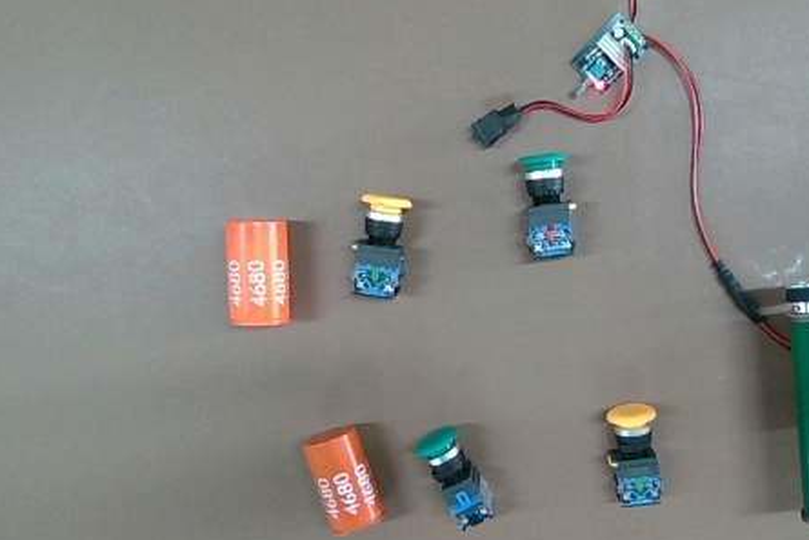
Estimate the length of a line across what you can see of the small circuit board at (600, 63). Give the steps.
True size ≈ 5.7 cm
Opposite edges: (579, 86), (635, 29)
Apparent size = sqrt((635 - 579)^2 + (86 - 29)^2) = 80 px
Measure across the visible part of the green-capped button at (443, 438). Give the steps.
True size ≈ 3.8 cm
Opposite edges: (418, 455), (458, 429)
Apparent size = sqrt((458 - 418)^2 + (455 - 429)^2) = 48 px
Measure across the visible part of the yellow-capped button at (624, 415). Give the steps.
True size ≈ 3.8 cm
Opposite edges: (606, 415), (655, 415)
Apparent size = 655 - 606 = 49 px
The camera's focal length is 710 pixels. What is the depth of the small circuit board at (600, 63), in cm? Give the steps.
Distance = focal length * true size / apparent size = 710 * 5.7 / 80 = 50.6 cm
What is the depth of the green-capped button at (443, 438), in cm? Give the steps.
Distance = focal length * true size / apparent size = 710 * 3.8 / 48 = 56.2 cm
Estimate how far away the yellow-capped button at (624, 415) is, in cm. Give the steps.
Distance = focal length * true size / apparent size = 710 * 3.8 / 49 = 55.1 cm
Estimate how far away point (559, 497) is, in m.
0.60
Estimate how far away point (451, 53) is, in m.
0.54
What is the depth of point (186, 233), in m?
0.58
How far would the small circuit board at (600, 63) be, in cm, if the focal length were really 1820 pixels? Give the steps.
Distance = focal length * true size / apparent size = 1820 * 5.7 / 80 = 129.7 cm
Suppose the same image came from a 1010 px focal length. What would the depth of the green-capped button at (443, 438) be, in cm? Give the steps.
Distance = focal length * true size / apparent size = 1010 * 3.8 / 48 = 80.0 cm
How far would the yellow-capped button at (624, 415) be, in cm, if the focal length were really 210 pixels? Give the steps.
Distance = focal length * true size / apparent size = 210 * 3.8 / 49 = 16.3 cm
